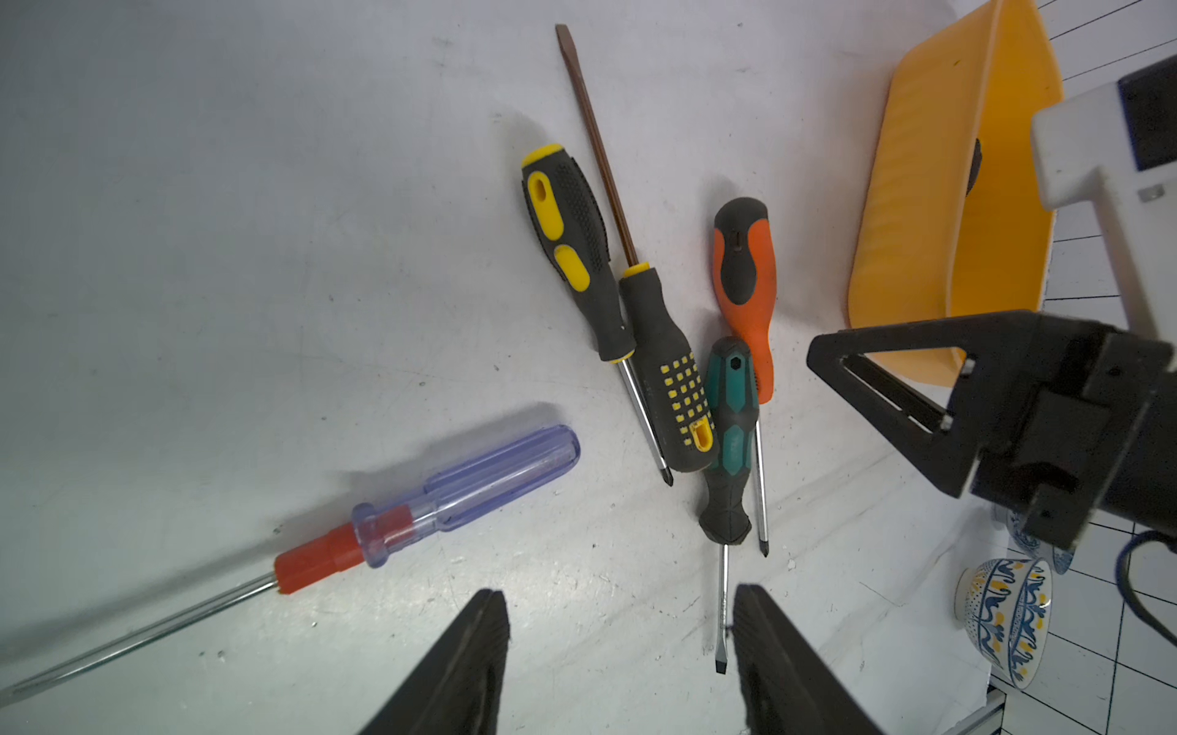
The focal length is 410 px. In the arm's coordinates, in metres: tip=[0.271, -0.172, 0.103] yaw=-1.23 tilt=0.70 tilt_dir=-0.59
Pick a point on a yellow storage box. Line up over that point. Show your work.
Yellow storage box: pixel (938, 248)
Spot straight below the gripper: (498, 500)
Offset right in the image ~ 0.246 m
Offset up in the image ~ 0.104 m
Image right, in the arm's axes = (cos(yaw), sin(yaw)) = (cos(-1.23), sin(-1.23)) = (0.334, -0.942)
Image up, in the arm's axes = (-sin(yaw), cos(yaw)) = (0.942, 0.334)
Move = offset right * image right + offset up * image up = 0.246 * (0.334, -0.942) + 0.104 * (0.942, 0.334) = (0.180, -0.197) m
Target = tip + move = (0.271, -0.172) + (0.180, -0.197) = (0.451, -0.369) m
Distance to move = sqrt(0.180**2 + (-0.197)**2) = 0.267 m
Lined up to begin with (within 0.02 m)? 0.267 >= 0.02, so no
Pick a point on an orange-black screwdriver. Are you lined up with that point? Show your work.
Orange-black screwdriver: pixel (742, 264)
Spot straight below the gripper: (498, 500)
Offset right in the image ~ 0.120 m
Offset up in the image ~ 0.090 m
Image right, in the arm's axes = (cos(yaw), sin(yaw)) = (cos(-1.23), sin(-1.23)) = (0.334, -0.942)
Image up, in the arm's axes = (-sin(yaw), cos(yaw)) = (0.942, 0.334)
Move = offset right * image right + offset up * image up = 0.120 * (0.334, -0.942) + 0.090 * (0.942, 0.334) = (0.125, -0.083) m
Target = tip + move = (0.271, -0.172) + (0.125, -0.083) = (0.396, -0.255) m
Distance to move = sqrt(0.125**2 + (-0.083)**2) = 0.150 m
Lined up (within 0.02 m)? 0.150 >= 0.02, so no
